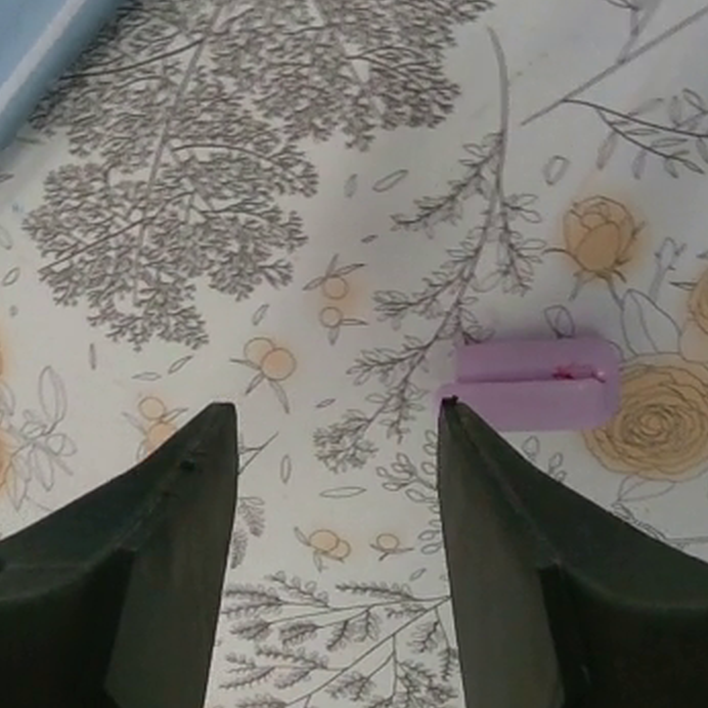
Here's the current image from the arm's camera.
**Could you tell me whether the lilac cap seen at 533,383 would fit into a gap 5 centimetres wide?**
yep

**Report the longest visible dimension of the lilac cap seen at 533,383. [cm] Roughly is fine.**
~4 centimetres

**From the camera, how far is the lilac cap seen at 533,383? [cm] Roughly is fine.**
~19 centimetres

